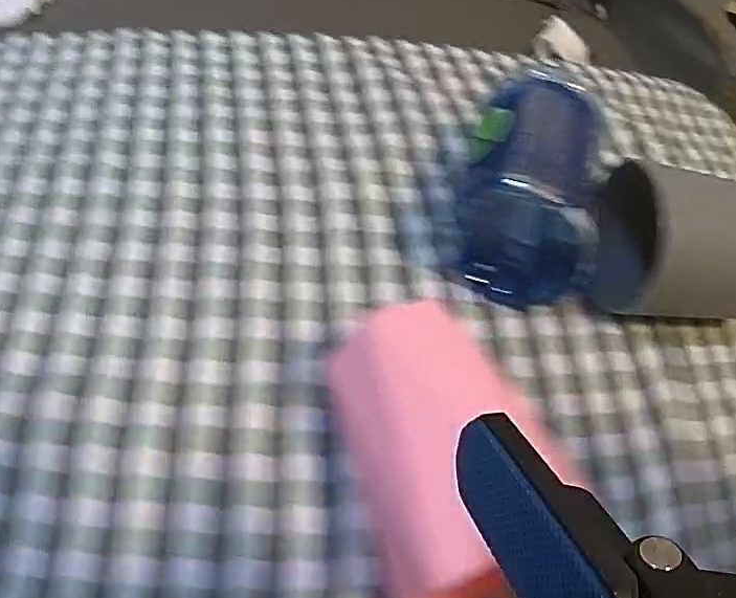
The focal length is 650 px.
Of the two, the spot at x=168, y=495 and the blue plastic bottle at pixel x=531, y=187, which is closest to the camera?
It looks like the spot at x=168, y=495 is nearer.
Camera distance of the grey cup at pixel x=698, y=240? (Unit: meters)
The depth is 0.260 meters.
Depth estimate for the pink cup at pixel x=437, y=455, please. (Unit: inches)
I'd say 7.7 inches.
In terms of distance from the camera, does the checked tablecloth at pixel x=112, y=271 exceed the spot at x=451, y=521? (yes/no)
Yes
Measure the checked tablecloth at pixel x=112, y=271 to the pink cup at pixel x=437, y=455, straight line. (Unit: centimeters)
Best guess: 15.7 centimeters.
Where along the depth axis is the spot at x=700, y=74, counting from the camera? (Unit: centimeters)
Close to 81.7 centimeters.
